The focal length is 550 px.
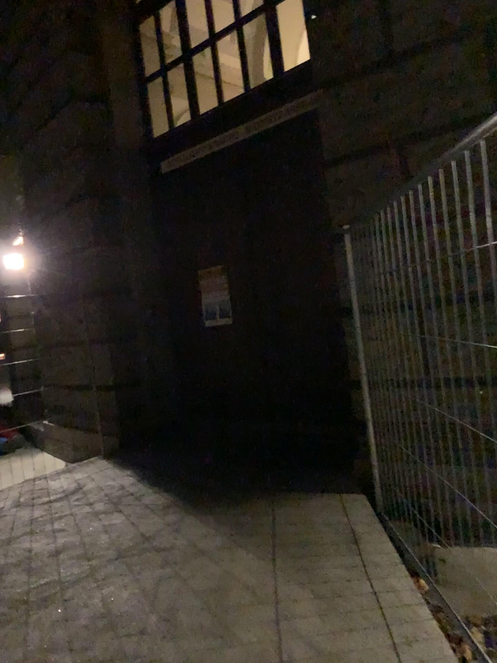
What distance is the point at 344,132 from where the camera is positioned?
369 centimetres

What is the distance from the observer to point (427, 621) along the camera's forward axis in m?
2.19

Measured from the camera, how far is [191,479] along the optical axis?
14.0 feet

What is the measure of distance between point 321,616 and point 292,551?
571mm

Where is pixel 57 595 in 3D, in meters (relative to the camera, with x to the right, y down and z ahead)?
(-0.95, 1.36, 2.77)

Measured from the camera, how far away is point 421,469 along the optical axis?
2.50 m

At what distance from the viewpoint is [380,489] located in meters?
3.26

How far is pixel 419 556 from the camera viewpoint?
8.66ft

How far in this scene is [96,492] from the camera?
4.25 m

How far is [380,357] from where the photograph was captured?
119 inches

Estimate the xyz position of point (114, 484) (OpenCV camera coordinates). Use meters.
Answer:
(-1.06, 1.27, 4.38)

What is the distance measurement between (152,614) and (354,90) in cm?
325

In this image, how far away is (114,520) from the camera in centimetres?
363

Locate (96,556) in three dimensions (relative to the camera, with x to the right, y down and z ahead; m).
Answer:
(-0.86, 1.32, 3.13)

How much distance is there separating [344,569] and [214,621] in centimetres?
67

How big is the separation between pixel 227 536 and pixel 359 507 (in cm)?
81
